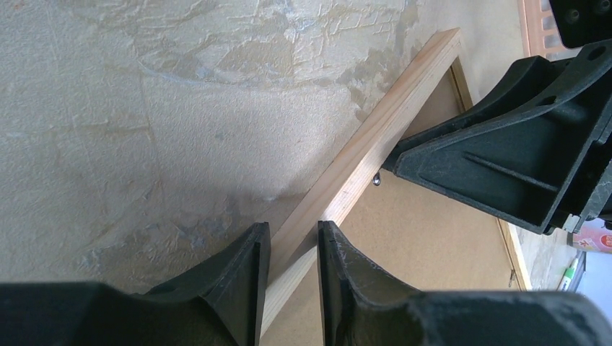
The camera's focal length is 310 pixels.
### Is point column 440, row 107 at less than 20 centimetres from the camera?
No.

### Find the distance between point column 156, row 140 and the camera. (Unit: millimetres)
Depth: 121 millimetres.

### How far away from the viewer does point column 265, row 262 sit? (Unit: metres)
Estimated at 0.126 metres.

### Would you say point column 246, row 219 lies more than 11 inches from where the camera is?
No.

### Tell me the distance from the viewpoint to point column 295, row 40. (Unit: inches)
I'd say 6.2 inches.

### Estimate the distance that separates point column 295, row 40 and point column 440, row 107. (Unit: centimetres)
Straight line: 13.5 centimetres.

